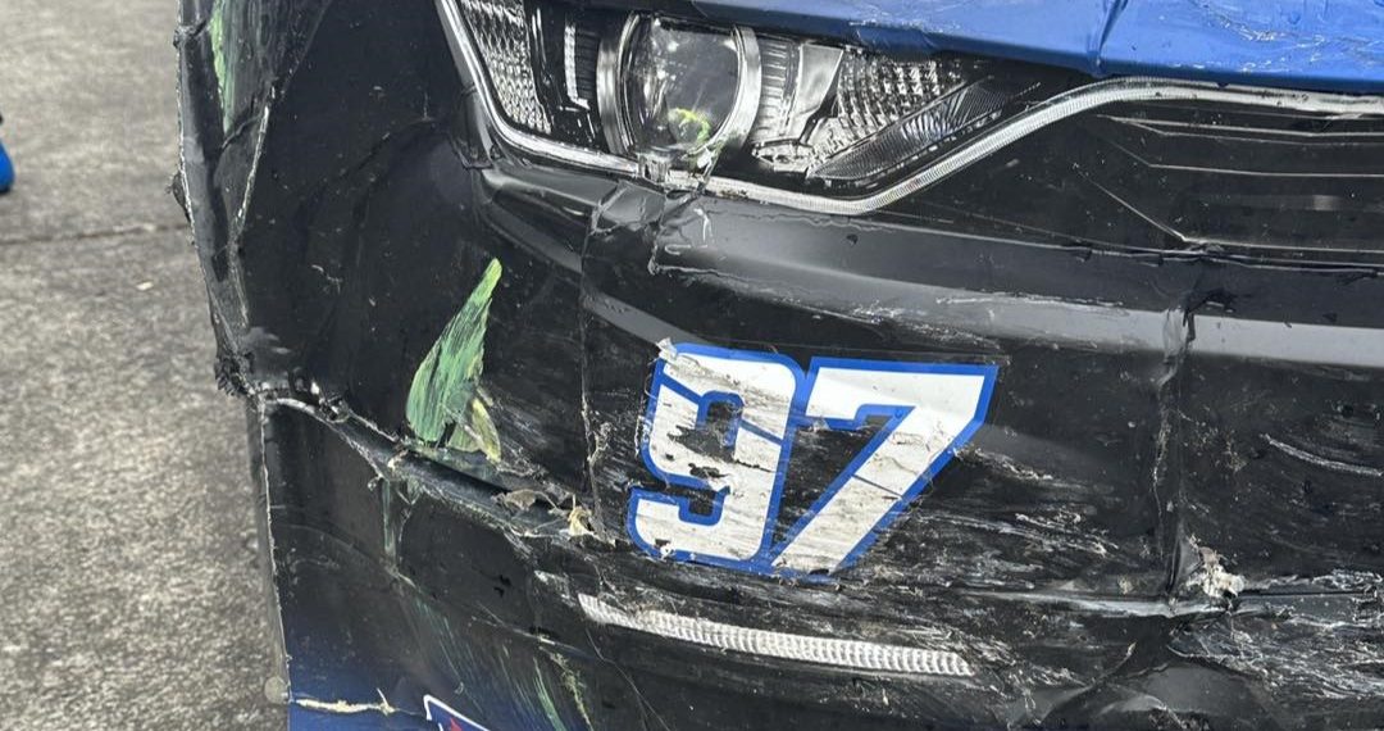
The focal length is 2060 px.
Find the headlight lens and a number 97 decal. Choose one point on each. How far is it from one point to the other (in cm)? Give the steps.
Headlight lens: pixel (678, 89), depth ~ 116.7 cm
Number 97 decal: pixel (766, 448), depth ~ 115.3 cm
Difference in the image plane ~ 20.8 cm
Depth difference = 116.7 - 115.3 = 1.4 cm
Total distance = sqrt(difference in the image plane**2 + depth difference**2) = sqrt(20.8**2 + 1.4**2) = 20.8 cm
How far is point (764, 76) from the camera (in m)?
1.142
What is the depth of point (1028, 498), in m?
1.149
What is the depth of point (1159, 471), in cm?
113.2
